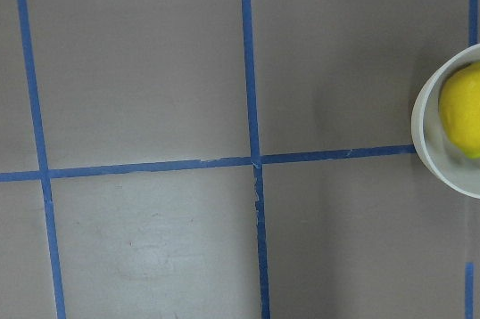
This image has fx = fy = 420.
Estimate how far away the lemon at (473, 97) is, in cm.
44.2
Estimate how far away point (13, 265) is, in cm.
49.5
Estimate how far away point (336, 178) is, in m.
0.475
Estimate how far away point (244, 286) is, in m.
0.499
